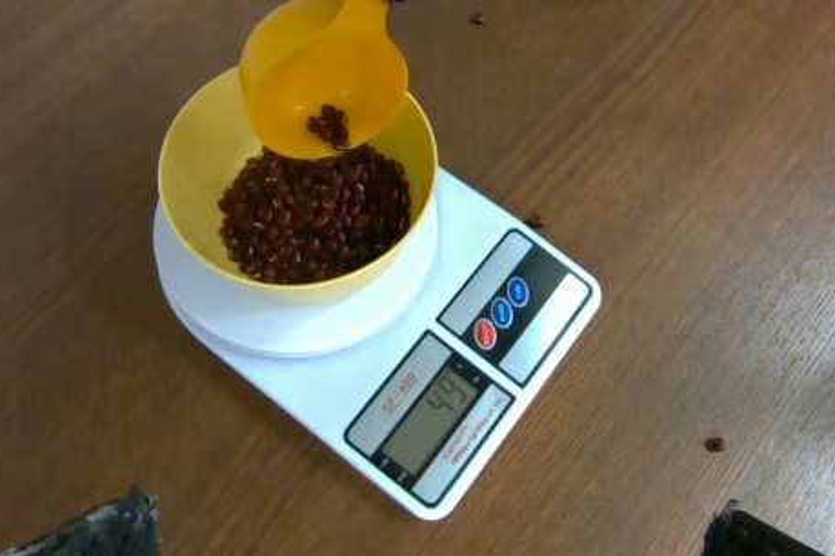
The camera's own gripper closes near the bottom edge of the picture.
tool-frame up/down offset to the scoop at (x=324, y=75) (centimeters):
up 6
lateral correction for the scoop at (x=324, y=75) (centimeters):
left 4
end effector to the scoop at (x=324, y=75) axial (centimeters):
17
